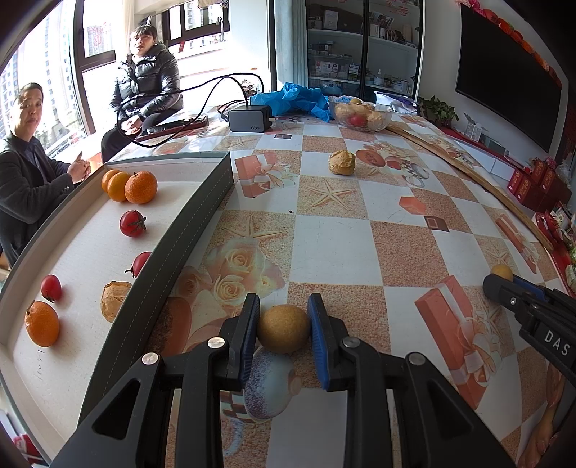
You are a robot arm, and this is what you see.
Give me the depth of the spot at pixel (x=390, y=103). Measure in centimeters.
123.4

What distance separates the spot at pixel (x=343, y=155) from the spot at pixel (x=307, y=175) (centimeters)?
4.5

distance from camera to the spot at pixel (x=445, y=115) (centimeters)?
131.8

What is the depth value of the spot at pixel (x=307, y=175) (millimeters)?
229

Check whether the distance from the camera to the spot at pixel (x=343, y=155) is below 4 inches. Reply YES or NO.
NO

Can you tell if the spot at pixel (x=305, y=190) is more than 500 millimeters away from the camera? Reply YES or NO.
NO

